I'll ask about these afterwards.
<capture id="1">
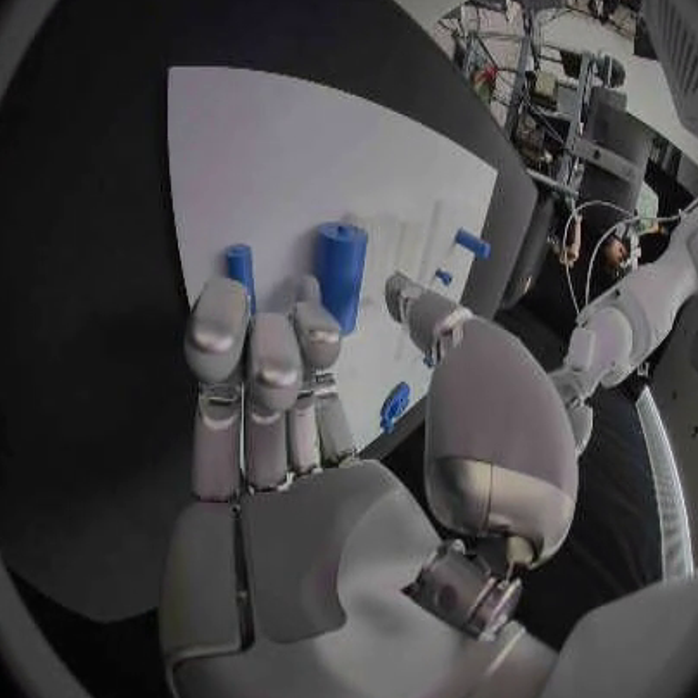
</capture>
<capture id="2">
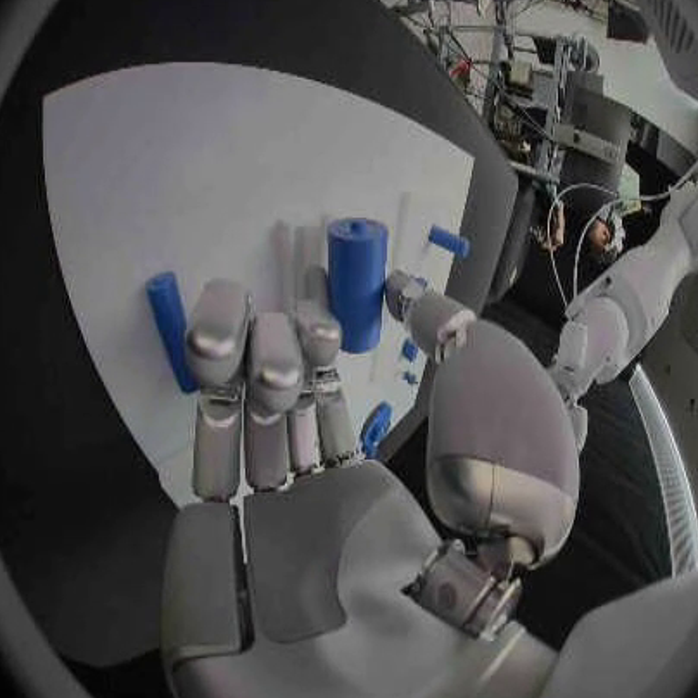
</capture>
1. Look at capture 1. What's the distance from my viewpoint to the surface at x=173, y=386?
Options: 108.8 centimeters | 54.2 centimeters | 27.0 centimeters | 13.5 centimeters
13.5 centimeters
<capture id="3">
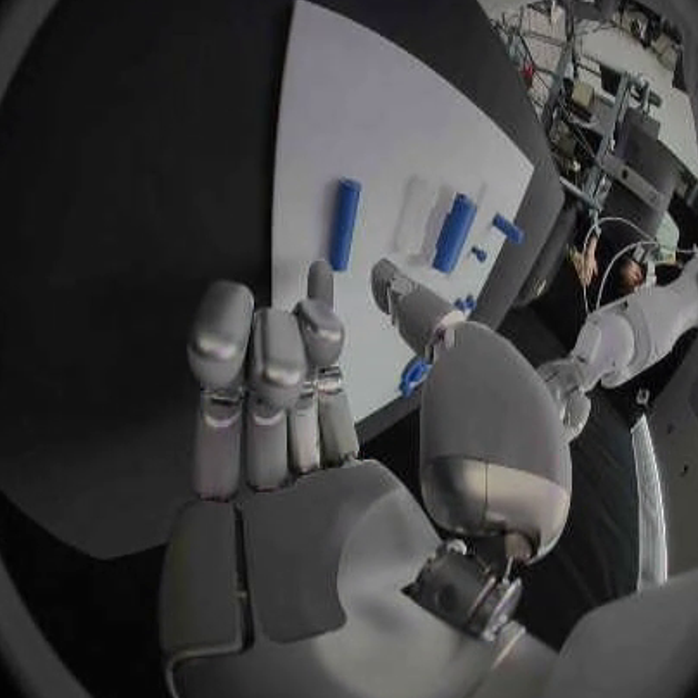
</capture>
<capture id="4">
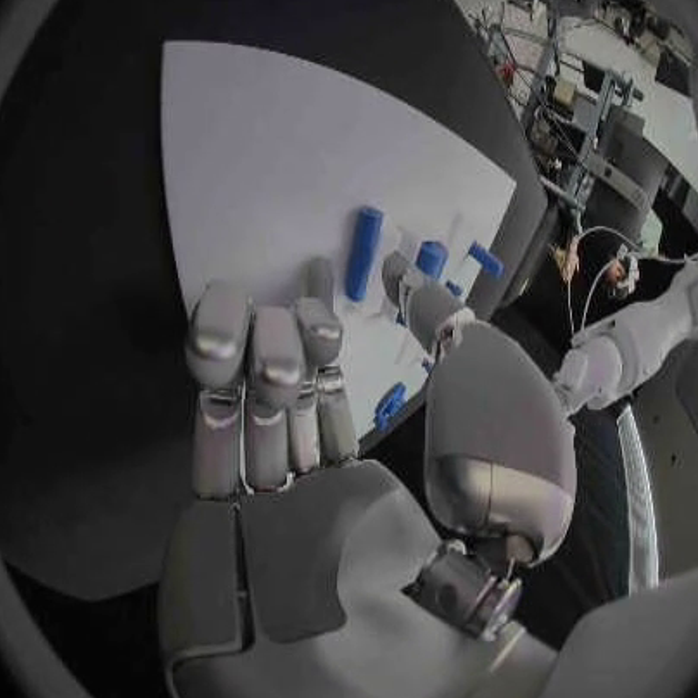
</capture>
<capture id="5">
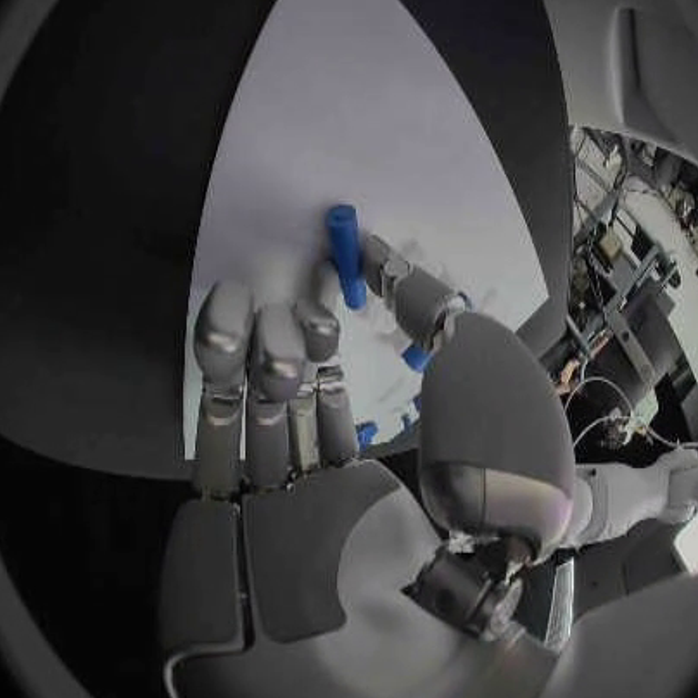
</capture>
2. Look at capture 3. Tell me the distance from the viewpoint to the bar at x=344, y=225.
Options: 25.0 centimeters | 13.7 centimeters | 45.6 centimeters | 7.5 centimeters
13.7 centimeters
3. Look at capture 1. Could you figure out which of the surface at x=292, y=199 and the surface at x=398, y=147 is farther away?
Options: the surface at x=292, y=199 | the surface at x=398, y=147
the surface at x=398, y=147
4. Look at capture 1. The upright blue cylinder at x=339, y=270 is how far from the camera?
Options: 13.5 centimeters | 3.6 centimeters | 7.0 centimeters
13.5 centimeters
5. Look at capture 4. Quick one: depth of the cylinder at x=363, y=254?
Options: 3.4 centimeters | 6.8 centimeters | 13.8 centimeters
13.8 centimeters
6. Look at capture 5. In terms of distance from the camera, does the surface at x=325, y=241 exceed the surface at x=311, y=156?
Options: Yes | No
Yes
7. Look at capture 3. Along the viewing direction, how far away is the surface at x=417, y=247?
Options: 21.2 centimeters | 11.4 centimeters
21.2 centimeters
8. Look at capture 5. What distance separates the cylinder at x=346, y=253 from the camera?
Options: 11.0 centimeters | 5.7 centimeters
11.0 centimeters
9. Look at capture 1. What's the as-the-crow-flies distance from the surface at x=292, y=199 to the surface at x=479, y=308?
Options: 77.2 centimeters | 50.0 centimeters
50.0 centimeters
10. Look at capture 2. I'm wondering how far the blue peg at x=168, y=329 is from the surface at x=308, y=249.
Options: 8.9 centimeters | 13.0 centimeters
8.9 centimeters
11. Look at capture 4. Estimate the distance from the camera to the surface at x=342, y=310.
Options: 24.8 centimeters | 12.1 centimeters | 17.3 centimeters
17.3 centimeters
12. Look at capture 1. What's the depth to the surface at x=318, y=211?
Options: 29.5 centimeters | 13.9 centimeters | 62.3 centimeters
13.9 centimeters
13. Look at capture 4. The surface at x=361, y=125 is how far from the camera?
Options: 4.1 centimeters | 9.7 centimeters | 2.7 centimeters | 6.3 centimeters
9.7 centimeters
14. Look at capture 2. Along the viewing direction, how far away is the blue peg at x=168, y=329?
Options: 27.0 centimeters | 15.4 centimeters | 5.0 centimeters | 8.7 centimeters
8.7 centimeters
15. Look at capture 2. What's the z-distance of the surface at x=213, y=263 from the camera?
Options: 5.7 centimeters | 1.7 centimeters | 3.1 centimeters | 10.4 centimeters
10.4 centimeters
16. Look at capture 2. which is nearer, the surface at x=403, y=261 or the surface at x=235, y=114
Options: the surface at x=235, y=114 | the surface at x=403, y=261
the surface at x=235, y=114
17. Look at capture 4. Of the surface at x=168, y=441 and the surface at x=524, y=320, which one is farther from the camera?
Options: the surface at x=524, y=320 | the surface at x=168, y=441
the surface at x=524, y=320
